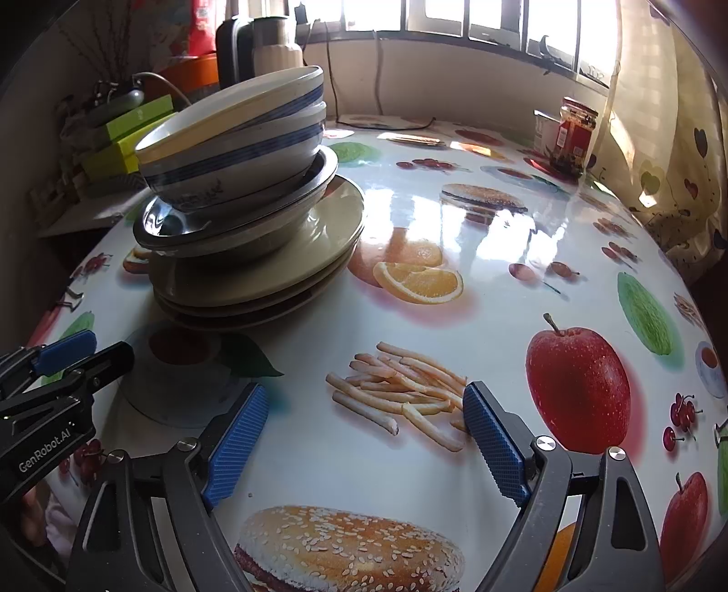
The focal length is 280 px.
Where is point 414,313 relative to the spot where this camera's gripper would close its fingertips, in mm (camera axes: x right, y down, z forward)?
(26, -34, 20)

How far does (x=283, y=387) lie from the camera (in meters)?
0.122

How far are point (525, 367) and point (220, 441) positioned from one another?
14.0cm

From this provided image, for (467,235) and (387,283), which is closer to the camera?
(387,283)

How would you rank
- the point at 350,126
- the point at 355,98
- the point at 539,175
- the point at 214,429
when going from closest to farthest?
the point at 214,429, the point at 539,175, the point at 350,126, the point at 355,98

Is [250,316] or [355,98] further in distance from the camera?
[355,98]

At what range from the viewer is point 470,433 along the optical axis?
106 mm

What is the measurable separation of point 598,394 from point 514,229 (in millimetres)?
151

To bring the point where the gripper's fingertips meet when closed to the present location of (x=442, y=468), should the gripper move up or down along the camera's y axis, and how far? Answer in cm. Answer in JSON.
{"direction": "down", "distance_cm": 2.8}

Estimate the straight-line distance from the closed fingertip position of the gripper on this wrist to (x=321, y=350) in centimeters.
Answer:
2.8

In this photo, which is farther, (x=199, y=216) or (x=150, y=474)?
(x=199, y=216)

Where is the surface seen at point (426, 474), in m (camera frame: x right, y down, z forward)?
(0.025, 0.066, 0.096)

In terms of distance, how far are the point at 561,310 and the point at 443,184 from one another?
175 mm

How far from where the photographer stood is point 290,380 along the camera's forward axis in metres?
0.125

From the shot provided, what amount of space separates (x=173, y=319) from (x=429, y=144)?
394mm

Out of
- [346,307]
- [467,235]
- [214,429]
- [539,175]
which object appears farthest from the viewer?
[539,175]

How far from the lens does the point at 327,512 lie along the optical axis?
3.39 inches

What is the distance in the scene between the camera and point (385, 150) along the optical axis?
0.326m

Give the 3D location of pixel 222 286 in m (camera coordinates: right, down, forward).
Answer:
(-0.068, -0.011, 0.123)

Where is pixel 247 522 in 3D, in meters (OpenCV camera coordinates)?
(-0.046, 0.085, 0.081)

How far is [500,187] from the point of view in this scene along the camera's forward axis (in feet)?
0.862

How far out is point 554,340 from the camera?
13.5cm

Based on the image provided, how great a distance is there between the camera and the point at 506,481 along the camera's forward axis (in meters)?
0.067

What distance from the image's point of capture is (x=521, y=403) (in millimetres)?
113

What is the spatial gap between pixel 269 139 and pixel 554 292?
19.1 cm

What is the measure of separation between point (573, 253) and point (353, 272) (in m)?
0.190

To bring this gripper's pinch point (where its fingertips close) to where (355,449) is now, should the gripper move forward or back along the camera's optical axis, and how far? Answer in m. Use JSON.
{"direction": "back", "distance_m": 0.025}
